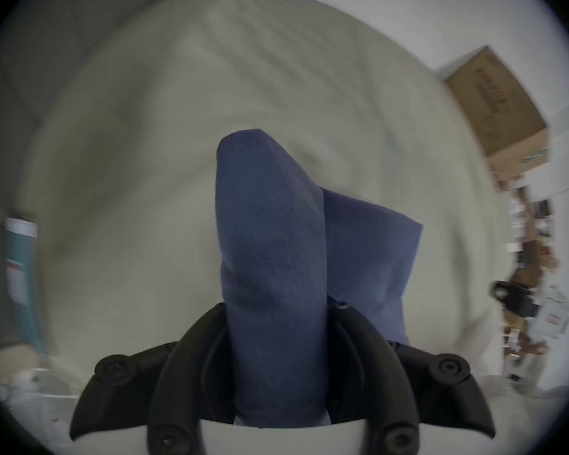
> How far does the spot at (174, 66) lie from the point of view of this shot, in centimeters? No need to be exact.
approx. 16 centimeters
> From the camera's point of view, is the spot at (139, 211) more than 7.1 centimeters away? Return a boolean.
true
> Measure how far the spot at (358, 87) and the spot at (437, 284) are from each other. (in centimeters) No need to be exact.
approx. 34 centimeters
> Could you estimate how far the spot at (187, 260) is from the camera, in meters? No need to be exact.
approx. 0.15 meters
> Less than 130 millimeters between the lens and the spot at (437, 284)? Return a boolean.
false
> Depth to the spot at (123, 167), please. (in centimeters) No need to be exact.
approx. 13 centimeters
